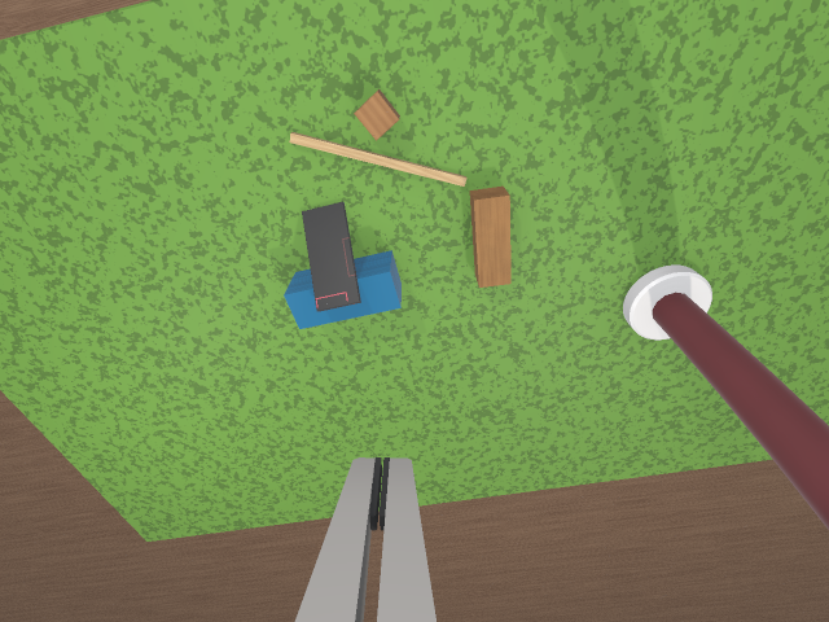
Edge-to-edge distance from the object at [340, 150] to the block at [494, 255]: 9 mm
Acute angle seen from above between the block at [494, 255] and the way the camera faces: 7°
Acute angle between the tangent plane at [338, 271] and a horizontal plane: 40°
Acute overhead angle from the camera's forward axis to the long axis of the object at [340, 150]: 75°
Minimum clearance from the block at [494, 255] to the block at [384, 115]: 97 mm
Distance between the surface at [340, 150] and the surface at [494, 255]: 179 mm
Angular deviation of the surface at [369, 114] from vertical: 90°
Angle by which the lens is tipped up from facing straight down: 32°
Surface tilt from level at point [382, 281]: 1°
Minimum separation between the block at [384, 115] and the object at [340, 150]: 16 mm
